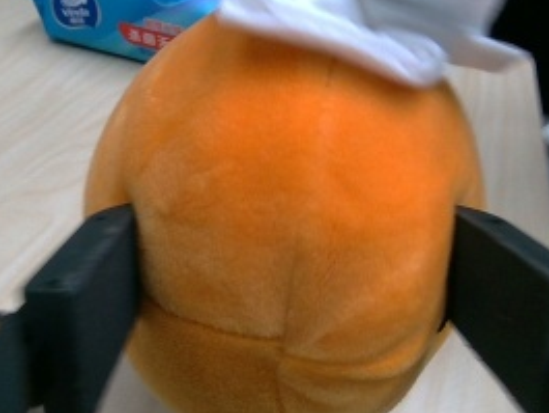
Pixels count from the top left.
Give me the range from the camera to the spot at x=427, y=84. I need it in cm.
That's 8.1 cm.
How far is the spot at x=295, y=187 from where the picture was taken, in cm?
Its depth is about 7.2 cm.
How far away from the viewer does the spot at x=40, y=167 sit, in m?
0.221 m or so.
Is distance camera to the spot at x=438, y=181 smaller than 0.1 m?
yes
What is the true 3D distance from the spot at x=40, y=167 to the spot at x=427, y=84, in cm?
I get 20.2 cm.
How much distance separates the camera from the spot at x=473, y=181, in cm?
Somewhere near 9.8 cm.
